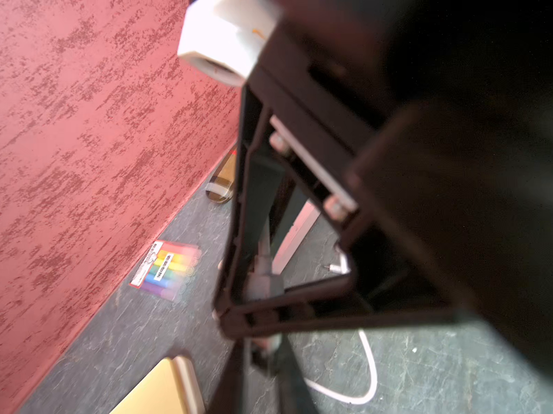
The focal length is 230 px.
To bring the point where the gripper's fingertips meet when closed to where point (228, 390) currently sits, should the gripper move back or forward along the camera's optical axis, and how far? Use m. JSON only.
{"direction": "back", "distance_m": 0.032}

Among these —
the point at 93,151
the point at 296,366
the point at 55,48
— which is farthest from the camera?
the point at 93,151

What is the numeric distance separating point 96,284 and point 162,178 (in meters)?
0.25

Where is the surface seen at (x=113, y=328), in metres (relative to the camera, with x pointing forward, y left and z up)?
(0.409, 0.300, -0.209)

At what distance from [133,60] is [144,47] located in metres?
0.03

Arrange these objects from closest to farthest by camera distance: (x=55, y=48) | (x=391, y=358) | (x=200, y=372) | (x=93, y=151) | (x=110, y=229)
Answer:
(x=391, y=358) → (x=200, y=372) → (x=55, y=48) → (x=93, y=151) → (x=110, y=229)

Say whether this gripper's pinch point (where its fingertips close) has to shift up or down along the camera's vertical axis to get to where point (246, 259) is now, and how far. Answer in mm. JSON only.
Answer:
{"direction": "up", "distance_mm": 33}

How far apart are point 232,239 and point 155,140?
0.49m

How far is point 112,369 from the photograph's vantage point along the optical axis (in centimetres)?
36.1

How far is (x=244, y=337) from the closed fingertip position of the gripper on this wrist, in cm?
2.3

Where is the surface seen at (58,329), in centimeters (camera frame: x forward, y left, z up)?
(43.7, 43.6, -23.1)

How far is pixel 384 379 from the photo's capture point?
0.24 metres

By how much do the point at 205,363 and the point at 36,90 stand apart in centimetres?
44.9

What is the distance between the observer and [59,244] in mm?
398

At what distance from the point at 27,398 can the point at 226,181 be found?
20.52 inches

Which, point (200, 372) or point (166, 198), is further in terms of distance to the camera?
point (166, 198)

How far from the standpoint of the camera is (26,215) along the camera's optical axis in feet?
1.16

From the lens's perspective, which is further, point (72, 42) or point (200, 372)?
point (72, 42)

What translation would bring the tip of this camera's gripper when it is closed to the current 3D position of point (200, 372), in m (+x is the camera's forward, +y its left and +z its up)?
(0.210, 0.096, -0.157)

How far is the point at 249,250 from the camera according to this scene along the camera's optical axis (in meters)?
0.07

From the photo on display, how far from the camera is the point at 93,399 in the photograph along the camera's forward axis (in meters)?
0.34

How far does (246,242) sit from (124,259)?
544 millimetres

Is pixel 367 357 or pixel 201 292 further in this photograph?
pixel 201 292

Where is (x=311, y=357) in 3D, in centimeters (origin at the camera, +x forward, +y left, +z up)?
(27.1, -3.9, -16.1)

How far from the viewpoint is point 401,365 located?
0.785 feet

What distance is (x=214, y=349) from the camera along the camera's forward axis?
1.035 ft

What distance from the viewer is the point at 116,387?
34.1cm
